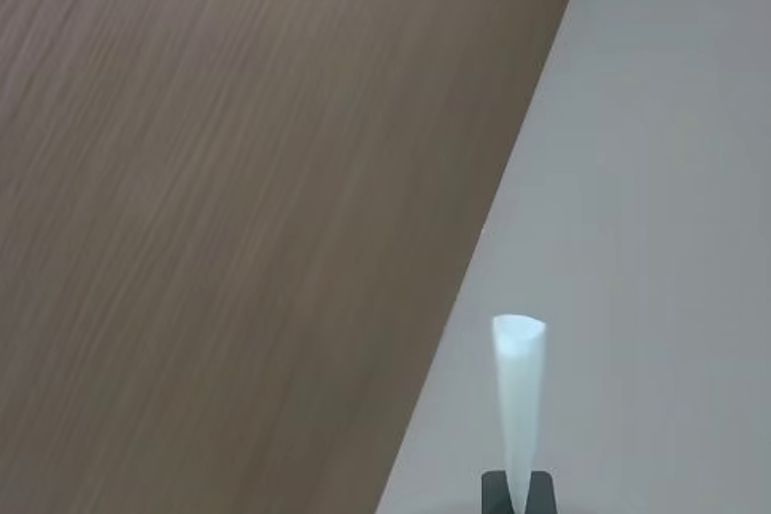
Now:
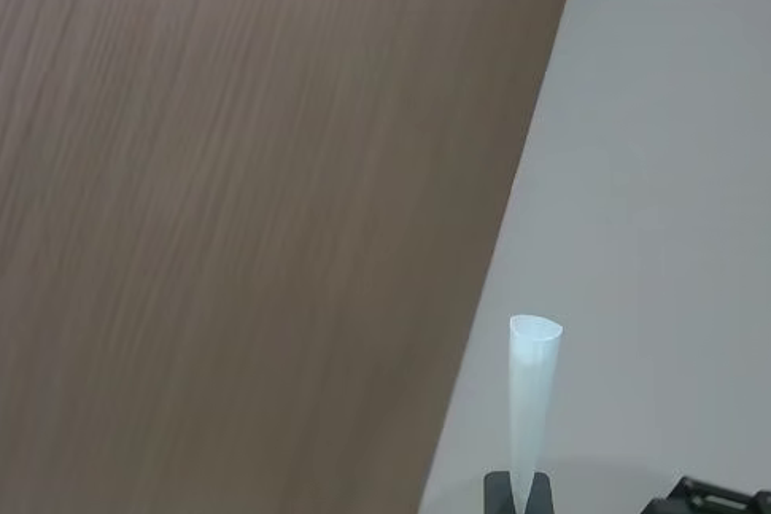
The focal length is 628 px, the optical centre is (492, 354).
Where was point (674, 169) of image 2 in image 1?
[642, 221]
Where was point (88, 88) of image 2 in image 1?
[82, 77]
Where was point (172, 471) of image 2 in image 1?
[118, 477]
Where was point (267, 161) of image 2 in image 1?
[252, 171]
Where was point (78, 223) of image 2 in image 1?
[54, 210]
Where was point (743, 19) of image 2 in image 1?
[713, 89]
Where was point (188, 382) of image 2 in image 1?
[146, 385]
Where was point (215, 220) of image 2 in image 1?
[193, 223]
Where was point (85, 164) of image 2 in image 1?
[69, 152]
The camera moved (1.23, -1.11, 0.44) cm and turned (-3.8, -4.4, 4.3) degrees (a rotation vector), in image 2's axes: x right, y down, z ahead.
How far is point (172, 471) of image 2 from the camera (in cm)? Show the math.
In image 1: (118, 477)
Lens distortion: small
Corrected for the turn = (118, 477) rotated by (3.8, 4.4, -4.3) degrees = (192, 455)
Parallax in x = 192 - 172 = 20 px
Pixels from centre = 192 - 492 = -300 px
Depth = (focal length * move right - pixels from centre * move ahead) / parallax = (628 * 1.23 - (-300) * 0.44) / 20 = (772.44 - (-132)) / 20 = 904.44 / 20 = 45.2 cm
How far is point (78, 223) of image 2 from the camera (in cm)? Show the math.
In image 1: (54, 210)
Lens distortion: small
Corrected for the turn = (54, 210) rotated by (3.8, 4.4, -4.3) degrees = (106, 204)
Parallax in x = 106 - 78 = 28 px
Pixels from centre = 106 - 492 = -386 px
Depth = (focal length * move right - pixels from centre * move ahead) / parallax = (628 * 1.23 - (-386) * 0.44) / 28 = (772.44 - (-169.84)) / 28 = 942.28 / 28 = 33.7 cm
